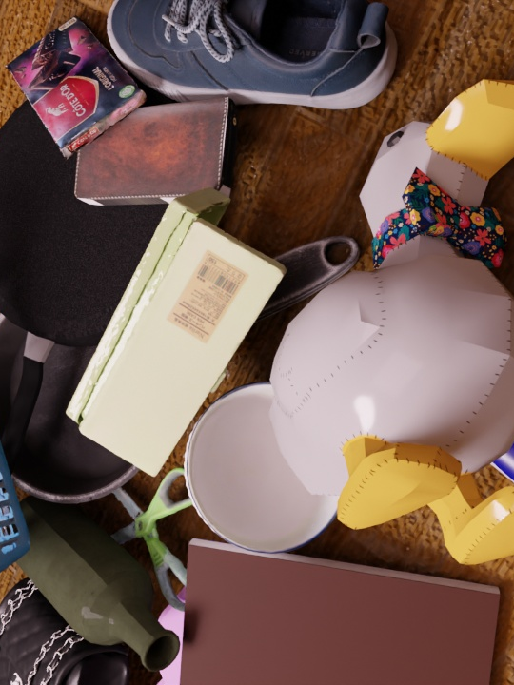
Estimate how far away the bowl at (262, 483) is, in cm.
62.9
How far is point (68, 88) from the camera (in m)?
0.673
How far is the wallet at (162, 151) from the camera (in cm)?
63.9
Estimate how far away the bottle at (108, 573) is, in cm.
69.5
